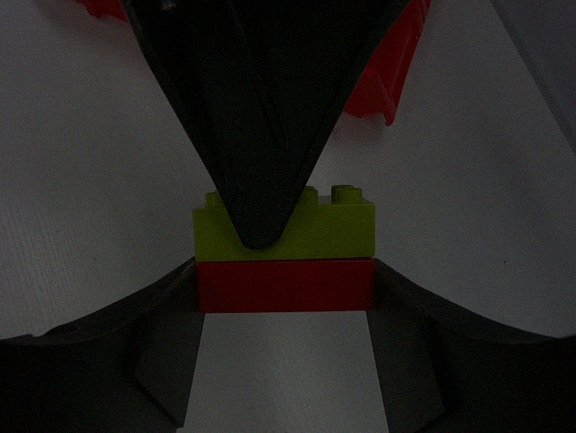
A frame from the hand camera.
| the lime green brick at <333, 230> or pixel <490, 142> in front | the lime green brick at <333, 230> |
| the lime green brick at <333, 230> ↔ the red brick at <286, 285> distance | 1.0 inches |
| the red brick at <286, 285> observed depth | 5.0 inches |
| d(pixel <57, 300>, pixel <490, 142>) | 17.4 inches |
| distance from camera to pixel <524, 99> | 15.6 inches |
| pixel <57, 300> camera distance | 11.2 inches |
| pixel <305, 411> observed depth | 11.7 inches |
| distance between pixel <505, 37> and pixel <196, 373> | 19.2 inches |
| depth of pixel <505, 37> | 16.2 inches |
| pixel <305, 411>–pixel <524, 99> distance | 15.9 inches |
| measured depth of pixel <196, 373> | 11.4 inches |
